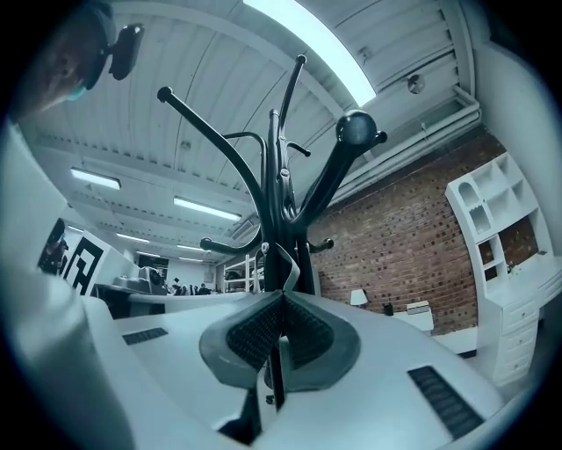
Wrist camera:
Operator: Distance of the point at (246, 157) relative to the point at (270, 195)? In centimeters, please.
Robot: 182.8 cm.
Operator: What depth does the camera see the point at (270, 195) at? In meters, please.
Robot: 0.162 m.
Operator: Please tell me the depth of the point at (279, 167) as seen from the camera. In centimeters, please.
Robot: 17.5 cm.
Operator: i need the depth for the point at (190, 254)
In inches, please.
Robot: 167.2 in.
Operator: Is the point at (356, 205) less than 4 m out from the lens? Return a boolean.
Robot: True
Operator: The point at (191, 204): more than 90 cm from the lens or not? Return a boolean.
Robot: True
